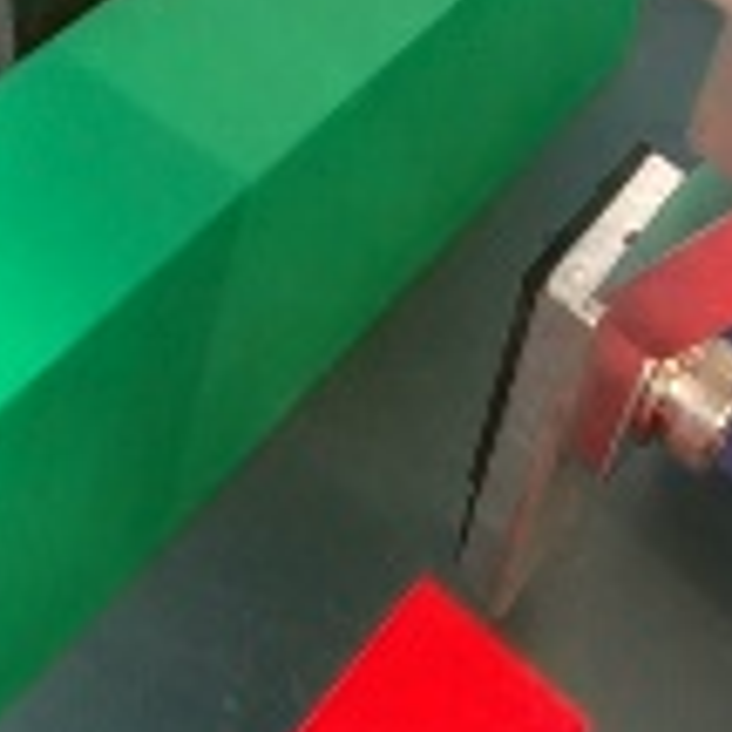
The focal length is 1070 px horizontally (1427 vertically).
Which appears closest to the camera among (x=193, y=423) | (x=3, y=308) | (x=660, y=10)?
(x=3, y=308)

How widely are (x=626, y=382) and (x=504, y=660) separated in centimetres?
3.3

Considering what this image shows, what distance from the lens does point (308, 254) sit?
0.15 m

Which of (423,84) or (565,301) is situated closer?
(565,301)

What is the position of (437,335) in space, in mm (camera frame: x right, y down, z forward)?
(11, -3, 172)

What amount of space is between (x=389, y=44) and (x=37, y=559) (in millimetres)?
70

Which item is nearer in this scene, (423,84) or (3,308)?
(3,308)

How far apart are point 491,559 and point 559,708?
0.148 feet

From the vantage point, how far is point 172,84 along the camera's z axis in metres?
0.14

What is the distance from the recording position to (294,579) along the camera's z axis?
14.4cm

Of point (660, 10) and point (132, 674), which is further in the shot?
point (660, 10)

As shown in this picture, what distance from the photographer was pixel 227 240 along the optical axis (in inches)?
5.14

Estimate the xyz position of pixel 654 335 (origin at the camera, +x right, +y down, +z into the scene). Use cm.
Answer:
(3.0, -0.2, 12.0)

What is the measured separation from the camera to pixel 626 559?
0.496ft

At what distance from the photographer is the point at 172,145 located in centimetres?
13.3

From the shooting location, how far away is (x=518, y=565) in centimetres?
14.7

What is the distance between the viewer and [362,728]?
0.323 ft

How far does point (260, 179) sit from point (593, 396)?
0.144 ft

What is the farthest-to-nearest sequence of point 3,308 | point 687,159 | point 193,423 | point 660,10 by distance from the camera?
point 660,10
point 687,159
point 193,423
point 3,308

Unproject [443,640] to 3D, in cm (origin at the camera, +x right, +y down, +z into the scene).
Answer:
(0.7, 2.0, 10.5)

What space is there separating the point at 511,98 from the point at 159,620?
0.09 m

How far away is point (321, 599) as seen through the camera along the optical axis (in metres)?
0.14

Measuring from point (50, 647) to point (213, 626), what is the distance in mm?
22
